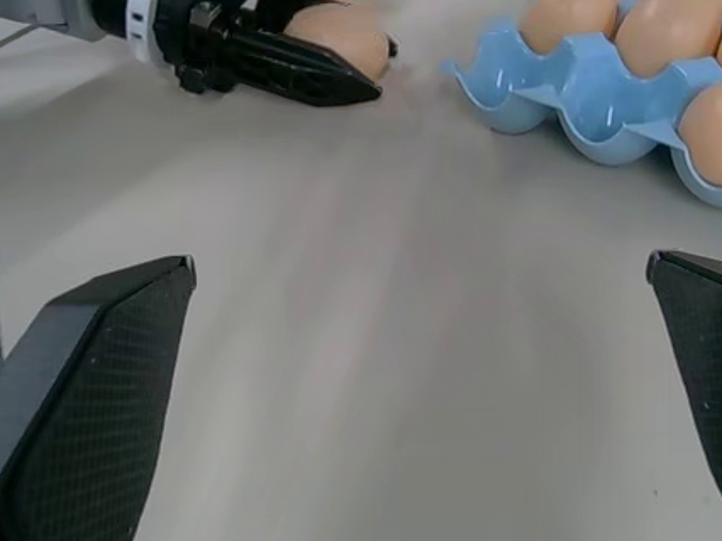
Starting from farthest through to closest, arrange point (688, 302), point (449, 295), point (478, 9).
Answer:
point (478, 9)
point (449, 295)
point (688, 302)

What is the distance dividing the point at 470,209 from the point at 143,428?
0.195m

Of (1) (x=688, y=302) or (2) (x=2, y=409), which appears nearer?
(2) (x=2, y=409)

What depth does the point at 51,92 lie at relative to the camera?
34.9 cm

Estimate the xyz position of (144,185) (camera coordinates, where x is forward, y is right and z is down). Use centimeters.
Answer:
(29.0, -9.2, -3.7)

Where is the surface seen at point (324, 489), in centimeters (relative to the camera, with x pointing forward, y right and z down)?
(19.1, -1.0, 6.0)

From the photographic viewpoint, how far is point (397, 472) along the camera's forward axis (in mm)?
192

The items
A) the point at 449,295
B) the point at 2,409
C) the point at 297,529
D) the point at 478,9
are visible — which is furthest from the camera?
the point at 478,9

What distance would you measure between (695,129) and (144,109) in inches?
9.80

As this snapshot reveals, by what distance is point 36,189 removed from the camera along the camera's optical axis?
11.55 inches

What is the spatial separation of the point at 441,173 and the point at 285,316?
93 mm

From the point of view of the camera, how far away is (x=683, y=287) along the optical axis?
0.093m

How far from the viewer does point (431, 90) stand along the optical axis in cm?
32.2

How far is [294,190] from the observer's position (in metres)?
0.278

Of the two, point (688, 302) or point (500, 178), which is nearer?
point (688, 302)

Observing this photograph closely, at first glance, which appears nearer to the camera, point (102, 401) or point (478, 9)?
point (102, 401)

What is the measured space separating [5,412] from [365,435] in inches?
5.74

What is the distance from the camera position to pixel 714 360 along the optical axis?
0.085 meters

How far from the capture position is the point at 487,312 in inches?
8.90

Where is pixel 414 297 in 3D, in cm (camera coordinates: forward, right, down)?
(23.4, 1.9, 0.9)

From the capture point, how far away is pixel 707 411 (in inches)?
3.43

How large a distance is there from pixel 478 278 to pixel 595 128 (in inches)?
3.42

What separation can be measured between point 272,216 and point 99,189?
81mm
